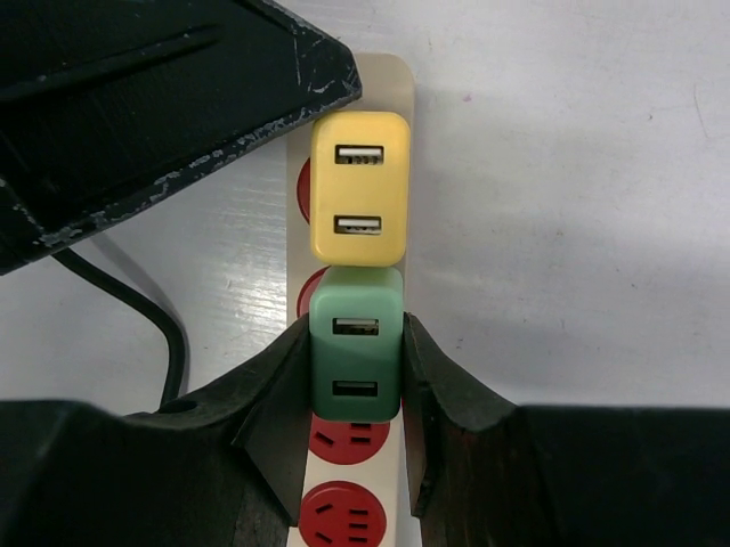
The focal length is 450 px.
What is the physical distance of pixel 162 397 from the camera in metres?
0.200

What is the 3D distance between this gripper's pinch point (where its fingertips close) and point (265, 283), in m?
0.062

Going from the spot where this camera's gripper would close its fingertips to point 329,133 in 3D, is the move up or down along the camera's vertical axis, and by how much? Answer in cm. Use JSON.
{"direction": "up", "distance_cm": 5.0}

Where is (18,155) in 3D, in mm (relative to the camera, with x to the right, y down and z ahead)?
(-56, -18, 70)

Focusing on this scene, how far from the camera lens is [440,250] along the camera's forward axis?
0.186m

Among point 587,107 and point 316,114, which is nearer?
point 316,114

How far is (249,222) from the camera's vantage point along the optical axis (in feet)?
0.618

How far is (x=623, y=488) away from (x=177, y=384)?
0.202 m

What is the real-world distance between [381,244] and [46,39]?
0.073 meters

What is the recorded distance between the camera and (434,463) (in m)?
0.032

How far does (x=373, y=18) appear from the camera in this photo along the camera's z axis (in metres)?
0.171

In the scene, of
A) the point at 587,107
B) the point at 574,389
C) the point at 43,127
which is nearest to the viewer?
the point at 43,127

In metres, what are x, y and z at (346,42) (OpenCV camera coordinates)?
(-0.011, -0.089, 0.173)

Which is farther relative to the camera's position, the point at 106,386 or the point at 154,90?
the point at 106,386

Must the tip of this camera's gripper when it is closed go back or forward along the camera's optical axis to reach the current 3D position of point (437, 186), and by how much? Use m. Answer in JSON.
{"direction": "forward", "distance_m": 0.032}

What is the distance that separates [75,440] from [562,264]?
18.1 centimetres

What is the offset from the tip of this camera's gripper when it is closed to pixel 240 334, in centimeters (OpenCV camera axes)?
(-5.4, 0.9, 4.9)

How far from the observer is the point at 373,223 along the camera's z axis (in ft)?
0.356

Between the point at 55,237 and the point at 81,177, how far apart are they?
1.1 cm

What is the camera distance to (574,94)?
172 millimetres

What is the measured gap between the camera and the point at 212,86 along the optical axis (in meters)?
0.085

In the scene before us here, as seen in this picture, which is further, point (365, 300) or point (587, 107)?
point (587, 107)

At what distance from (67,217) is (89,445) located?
0.169 ft

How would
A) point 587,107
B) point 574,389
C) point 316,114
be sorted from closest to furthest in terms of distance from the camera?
point 316,114, point 587,107, point 574,389

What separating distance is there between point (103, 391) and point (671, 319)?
0.834ft

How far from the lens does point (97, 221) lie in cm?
7.3

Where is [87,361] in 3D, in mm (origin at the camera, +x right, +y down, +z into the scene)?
(-133, 42, 205)
